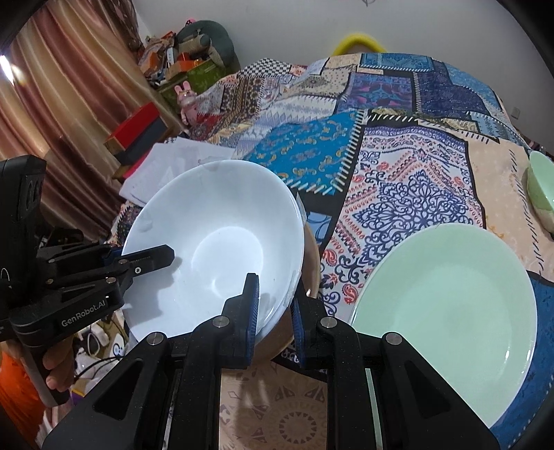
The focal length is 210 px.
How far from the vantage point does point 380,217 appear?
0.189m

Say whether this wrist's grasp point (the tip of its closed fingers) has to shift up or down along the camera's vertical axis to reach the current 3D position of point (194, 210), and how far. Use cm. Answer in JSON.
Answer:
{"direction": "up", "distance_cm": 5.3}

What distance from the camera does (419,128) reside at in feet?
0.731

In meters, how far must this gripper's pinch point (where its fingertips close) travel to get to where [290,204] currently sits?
0.053

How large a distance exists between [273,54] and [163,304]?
1.681m

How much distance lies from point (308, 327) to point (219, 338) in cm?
3.5

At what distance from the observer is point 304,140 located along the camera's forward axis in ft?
0.981

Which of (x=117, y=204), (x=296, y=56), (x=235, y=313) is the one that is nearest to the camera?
(x=235, y=313)

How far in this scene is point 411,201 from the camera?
0.181 metres

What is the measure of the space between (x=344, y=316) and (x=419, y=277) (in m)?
0.069

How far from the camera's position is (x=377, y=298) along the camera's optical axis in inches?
5.27

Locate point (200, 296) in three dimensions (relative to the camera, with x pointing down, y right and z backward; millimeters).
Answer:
(53, -56, -159)

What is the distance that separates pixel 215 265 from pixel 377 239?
0.474 feet

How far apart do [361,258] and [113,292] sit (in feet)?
0.628

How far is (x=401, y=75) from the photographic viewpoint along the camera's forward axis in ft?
1.403

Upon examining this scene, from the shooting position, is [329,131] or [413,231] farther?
[329,131]

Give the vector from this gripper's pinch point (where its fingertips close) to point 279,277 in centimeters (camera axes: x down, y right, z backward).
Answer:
(-0.7, 0.5, -0.4)

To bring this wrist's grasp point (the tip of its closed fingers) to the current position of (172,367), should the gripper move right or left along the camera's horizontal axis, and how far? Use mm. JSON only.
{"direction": "left", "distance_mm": 38}

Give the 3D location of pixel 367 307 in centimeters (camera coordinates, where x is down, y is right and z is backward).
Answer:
(5.4, 6.7, -13.1)

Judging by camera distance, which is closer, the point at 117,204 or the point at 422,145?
the point at 422,145

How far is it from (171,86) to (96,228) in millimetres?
1174

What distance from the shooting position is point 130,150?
0.750m

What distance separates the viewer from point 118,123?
3.740 ft

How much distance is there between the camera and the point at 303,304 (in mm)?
92

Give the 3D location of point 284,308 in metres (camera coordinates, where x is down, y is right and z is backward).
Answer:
(0.037, 0.006, -0.096)

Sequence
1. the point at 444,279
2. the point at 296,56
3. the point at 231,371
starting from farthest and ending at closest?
the point at 296,56 → the point at 231,371 → the point at 444,279

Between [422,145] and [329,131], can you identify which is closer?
[422,145]
